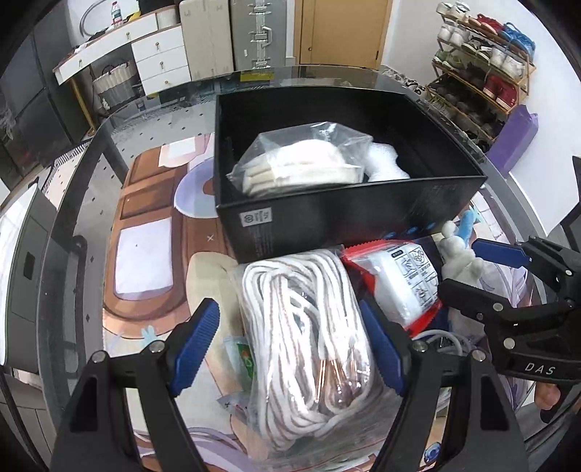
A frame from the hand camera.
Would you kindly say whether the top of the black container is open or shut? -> Open
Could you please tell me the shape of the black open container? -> Rectangular
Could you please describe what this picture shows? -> A gripper with dark fingers is over a table with a cartoon-print surface, where a black container and several bagged items lie, with cabinets and a shoe rack in the background.
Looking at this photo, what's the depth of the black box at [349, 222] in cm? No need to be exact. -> 11 centimeters
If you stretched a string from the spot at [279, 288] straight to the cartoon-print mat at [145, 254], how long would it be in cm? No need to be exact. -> 12 centimeters
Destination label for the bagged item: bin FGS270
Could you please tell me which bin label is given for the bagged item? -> The bagged item should go to bin FGS270.
